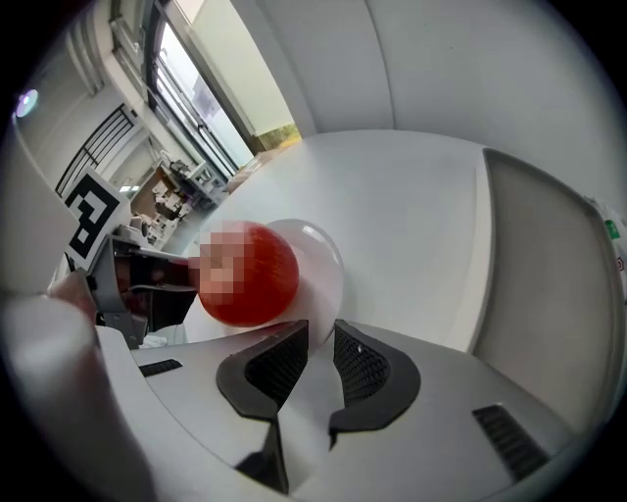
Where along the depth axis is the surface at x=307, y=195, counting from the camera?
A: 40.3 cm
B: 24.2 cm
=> B
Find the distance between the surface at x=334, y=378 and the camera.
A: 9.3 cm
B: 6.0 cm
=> A
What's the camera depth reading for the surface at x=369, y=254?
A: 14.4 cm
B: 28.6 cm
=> A
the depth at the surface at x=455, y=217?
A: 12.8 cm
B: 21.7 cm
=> A
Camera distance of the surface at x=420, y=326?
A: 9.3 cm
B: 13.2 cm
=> A
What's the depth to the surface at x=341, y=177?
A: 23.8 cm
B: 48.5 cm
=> A
